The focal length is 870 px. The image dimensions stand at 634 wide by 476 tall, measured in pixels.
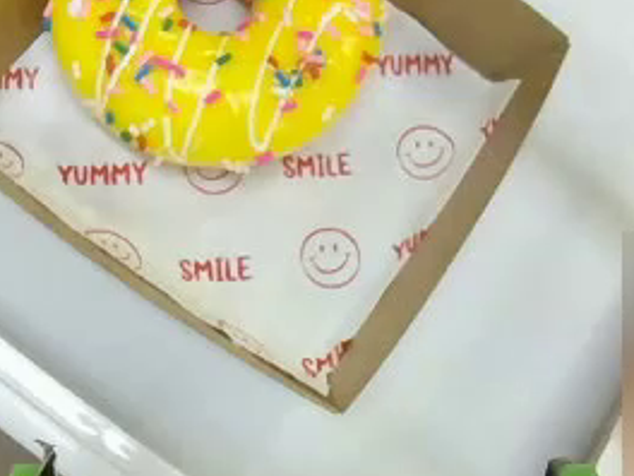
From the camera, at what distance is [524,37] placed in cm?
25.0

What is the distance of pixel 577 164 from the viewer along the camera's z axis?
10.68 inches

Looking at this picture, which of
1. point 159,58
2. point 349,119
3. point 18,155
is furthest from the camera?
point 349,119

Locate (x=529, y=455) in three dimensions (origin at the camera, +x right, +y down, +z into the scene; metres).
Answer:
(0.065, 0.066, 0.253)

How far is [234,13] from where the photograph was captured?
0.841 feet

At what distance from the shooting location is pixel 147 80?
0.717ft

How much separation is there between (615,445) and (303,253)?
10.8 cm

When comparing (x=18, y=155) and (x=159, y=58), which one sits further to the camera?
(x=18, y=155)

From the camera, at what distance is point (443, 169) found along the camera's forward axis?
0.862ft

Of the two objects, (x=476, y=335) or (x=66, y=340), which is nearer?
(x=66, y=340)

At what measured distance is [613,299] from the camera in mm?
266

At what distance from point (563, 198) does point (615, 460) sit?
0.08m

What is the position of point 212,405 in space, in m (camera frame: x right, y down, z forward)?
(-0.029, 0.047, 0.239)

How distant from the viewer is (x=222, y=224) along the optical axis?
0.25 metres

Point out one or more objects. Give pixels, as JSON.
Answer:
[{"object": "yellow sprinkled donut", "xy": [217, 8]}]

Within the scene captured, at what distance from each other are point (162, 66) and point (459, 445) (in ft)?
0.45

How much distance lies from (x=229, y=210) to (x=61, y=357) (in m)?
0.06

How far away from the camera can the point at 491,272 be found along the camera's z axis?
0.26 m
